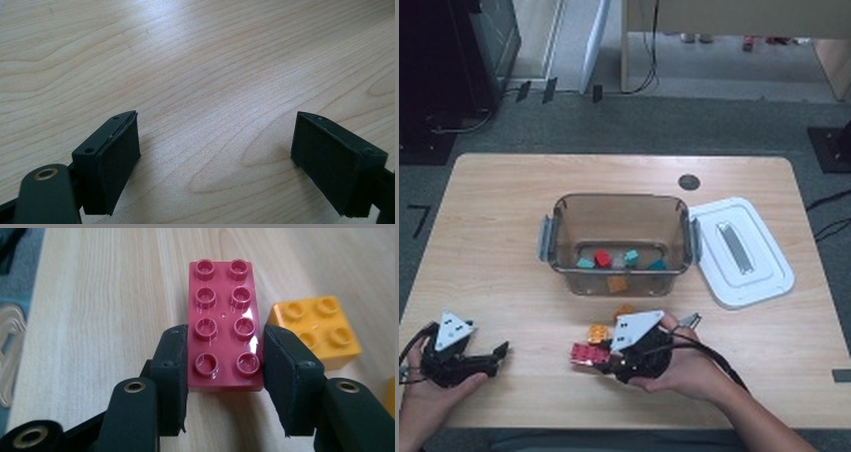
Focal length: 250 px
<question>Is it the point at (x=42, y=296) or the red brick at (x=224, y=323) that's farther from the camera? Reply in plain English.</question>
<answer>Of the point at (x=42, y=296) and the red brick at (x=224, y=323), the one with the larger depth is the point at (x=42, y=296).</answer>
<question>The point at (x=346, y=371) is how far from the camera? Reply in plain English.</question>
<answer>The distance between the lens and the point at (x=346, y=371) is 12.2 cm.</answer>
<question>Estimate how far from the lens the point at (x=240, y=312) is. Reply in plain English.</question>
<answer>From the look of it, the point at (x=240, y=312) is 11.0 cm from the camera.</answer>
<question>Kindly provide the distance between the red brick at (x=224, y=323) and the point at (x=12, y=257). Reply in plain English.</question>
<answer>The direct distance between the red brick at (x=224, y=323) and the point at (x=12, y=257) works out to 132.8 cm.</answer>
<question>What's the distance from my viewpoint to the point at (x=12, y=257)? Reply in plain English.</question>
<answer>The range from the camera to the point at (x=12, y=257) is 109.6 cm.</answer>
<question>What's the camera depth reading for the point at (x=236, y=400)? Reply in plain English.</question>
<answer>The distance between the lens and the point at (x=236, y=400) is 11.9 cm.</answer>
